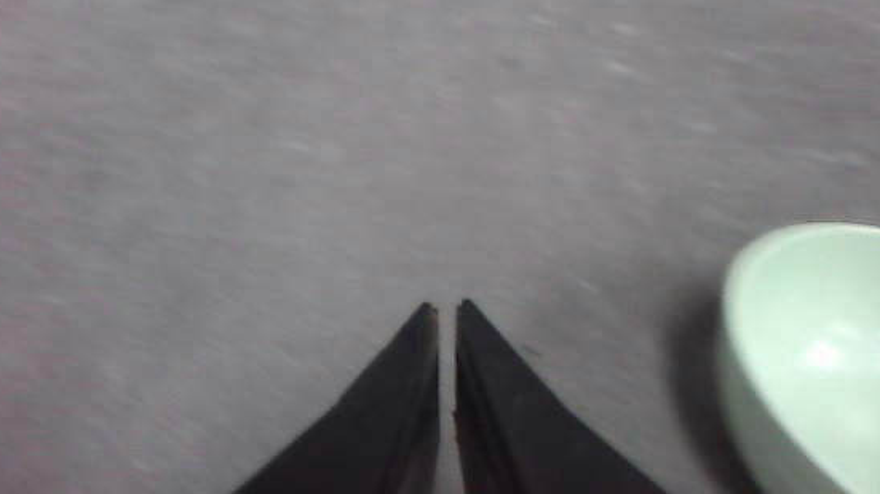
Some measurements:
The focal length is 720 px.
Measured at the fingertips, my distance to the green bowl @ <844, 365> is 0.212 metres.
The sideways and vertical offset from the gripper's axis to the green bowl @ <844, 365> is 0.145 metres to the right and 0.098 metres down.
